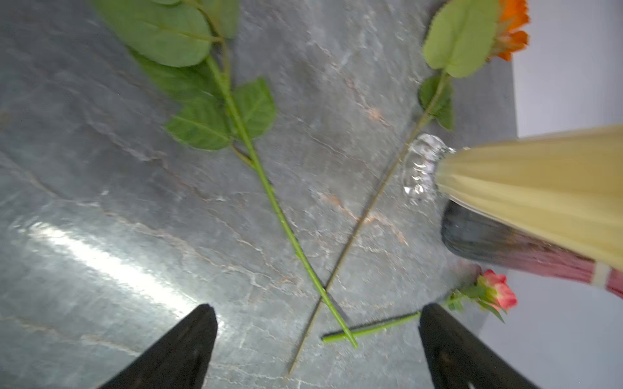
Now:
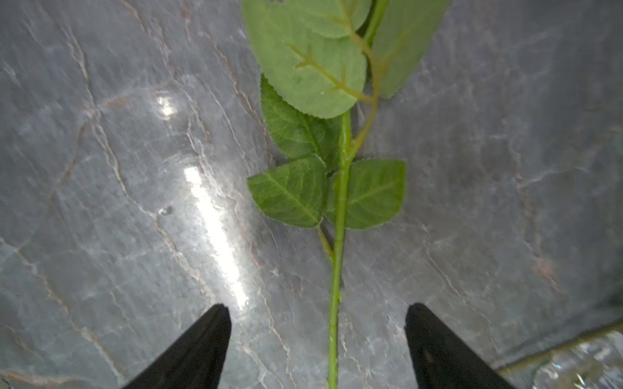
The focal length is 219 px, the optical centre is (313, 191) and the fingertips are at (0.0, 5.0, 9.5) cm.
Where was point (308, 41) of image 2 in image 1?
[154, 12]
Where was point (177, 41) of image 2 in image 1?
[33, 45]
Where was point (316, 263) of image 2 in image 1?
[246, 177]
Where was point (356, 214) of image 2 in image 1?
[252, 126]
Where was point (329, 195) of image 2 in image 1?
[228, 121]
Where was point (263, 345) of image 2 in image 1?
[242, 256]
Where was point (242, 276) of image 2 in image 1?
[198, 214]
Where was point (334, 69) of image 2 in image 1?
[183, 26]
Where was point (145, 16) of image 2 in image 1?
out of view
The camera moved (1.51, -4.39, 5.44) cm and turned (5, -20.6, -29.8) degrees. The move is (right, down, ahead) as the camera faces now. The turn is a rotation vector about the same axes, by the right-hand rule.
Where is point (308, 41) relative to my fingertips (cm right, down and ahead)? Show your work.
Match in image 1: (154, 12)
Lens distortion: small, but non-square pixels can throw off triangulation
Depth by eye ≈ 8.2 cm
Right of the camera ≈ -0.2 cm
Down from the camera ≈ -5.2 cm
From the fingertips = (right, down, depth) − fingertips = (-0.2, -5.2, 8.2) − (0.0, 5.0, 9.5) = (-0.2, -10.2, -1.3) cm
Is that point where the fingertips would close? no
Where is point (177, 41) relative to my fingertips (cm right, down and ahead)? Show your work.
Match in image 1: (33, 45)
Lens distortion: small
Without the rotation = (33, 45) rotated by (-5, 20.6, 29.8) degrees = (252, 32)
Parallax in x = 252 − 177 = 75 px
Pixels from centre = 252 − 313 = -61 px
Depth = (focal length × move right − pixels from centre × move ahead) / parallax = (219 × 1.51 − (-61) × 5.44) / 75 = (330.69 − (-331.84)) / 75 = 662.53 / 75 = 8.8 cm
Right of the camera ≈ -5.5 cm
Down from the camera ≈ -5.7 cm
From the fingertips = (right, down, depth) − fingertips = (-5.5, -5.7, 8.8) − (0.0, 5.0, 9.5) = (-5.5, -10.7, -0.7) cm
Is that point where the fingertips would close? no
